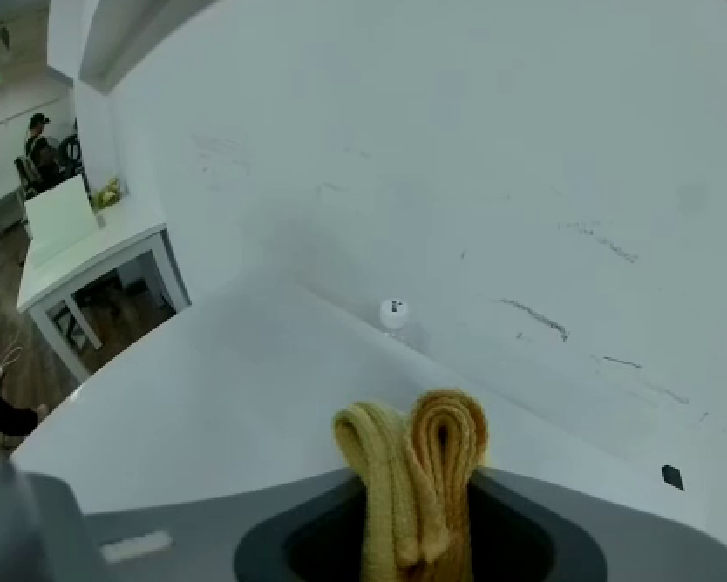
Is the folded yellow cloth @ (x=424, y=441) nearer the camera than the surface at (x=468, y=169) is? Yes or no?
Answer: yes
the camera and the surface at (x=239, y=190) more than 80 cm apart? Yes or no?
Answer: no
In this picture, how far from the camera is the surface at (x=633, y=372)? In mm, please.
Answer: around 169 mm
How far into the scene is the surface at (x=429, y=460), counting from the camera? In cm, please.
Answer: around 7.3 cm
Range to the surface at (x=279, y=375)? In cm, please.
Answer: around 16.4 cm
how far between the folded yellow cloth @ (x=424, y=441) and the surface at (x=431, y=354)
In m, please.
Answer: around 0.277 m
